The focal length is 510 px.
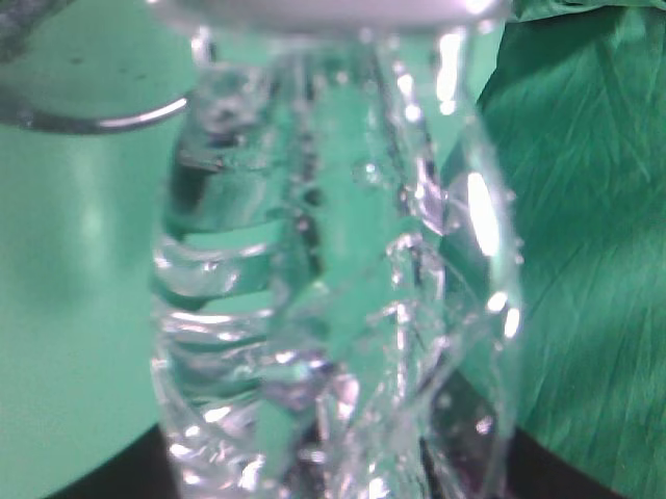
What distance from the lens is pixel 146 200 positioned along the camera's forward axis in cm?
17.9

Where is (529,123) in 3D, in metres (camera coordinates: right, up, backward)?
(0.182, 0.102, -0.482)

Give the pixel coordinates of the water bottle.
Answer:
(333, 312)

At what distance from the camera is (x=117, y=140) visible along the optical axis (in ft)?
0.543

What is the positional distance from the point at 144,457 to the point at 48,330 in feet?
0.338

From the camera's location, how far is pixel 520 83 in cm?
50.0

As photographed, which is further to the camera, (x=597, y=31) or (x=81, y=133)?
(x=597, y=31)

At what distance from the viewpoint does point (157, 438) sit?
0.078 metres

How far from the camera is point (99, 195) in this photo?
0.532 feet

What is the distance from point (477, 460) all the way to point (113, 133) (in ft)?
0.471

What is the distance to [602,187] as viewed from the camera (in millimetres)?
443

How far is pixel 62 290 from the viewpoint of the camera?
158 mm

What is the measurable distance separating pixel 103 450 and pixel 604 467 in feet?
1.119

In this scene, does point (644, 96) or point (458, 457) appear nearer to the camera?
point (458, 457)

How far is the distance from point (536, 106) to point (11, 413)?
0.473 meters

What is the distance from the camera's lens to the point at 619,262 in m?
0.415

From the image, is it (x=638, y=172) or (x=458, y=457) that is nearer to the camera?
(x=458, y=457)

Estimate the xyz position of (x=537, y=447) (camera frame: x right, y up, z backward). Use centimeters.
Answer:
(3.0, -3.2, -7.6)
